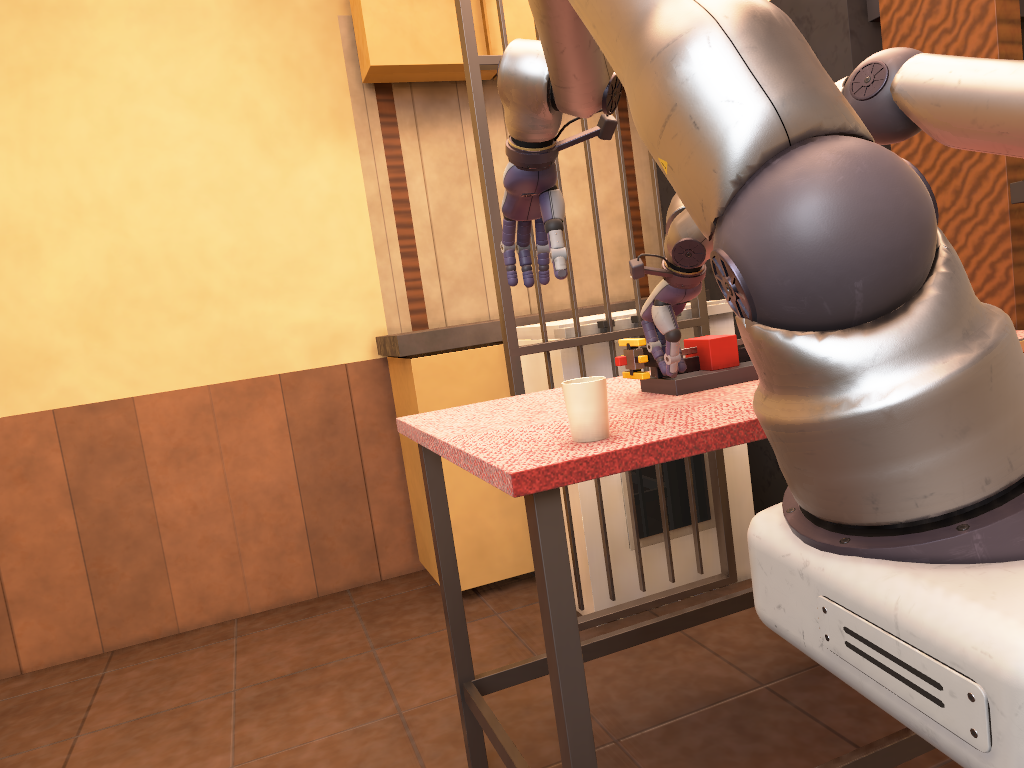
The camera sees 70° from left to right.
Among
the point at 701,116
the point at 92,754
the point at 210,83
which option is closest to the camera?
the point at 701,116

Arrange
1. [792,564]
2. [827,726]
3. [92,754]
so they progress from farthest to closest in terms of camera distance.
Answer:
[92,754] > [827,726] > [792,564]

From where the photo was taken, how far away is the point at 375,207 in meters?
2.71

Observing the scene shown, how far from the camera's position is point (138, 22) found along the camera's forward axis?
2.41 m

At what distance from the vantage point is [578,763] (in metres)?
0.92

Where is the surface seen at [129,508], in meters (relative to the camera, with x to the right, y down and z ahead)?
(-1.306, 0.425, 2.478)

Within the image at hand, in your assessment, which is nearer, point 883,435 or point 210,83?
point 883,435

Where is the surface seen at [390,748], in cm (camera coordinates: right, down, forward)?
(-28.2, 84.5, 168.3)

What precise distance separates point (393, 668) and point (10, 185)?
6.339 ft

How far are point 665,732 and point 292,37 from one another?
249.4cm

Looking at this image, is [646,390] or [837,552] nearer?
[837,552]

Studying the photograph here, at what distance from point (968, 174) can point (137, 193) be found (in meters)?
2.41

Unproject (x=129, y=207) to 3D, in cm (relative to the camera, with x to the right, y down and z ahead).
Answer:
(-128.2, -59.1, 243.2)

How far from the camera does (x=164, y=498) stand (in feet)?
8.25

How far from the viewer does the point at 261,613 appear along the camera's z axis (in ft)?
8.64

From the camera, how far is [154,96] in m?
2.44

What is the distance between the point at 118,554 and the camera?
247.3 centimetres

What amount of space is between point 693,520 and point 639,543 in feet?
0.64

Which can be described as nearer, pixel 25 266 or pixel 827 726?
pixel 827 726

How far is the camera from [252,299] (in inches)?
101.58

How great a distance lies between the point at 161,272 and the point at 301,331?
0.50m

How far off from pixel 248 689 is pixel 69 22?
216.7cm

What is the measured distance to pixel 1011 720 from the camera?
0.29m
